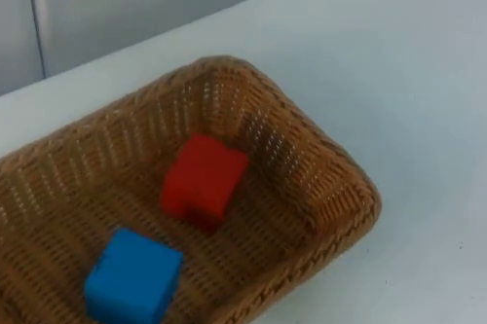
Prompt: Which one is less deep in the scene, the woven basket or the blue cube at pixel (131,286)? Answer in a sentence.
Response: It looks like the blue cube is nearer.

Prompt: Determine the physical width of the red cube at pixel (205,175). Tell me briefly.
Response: Roughly 4.8 cm.

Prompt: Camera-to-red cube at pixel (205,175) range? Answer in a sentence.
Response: The depth is 43.3 cm.

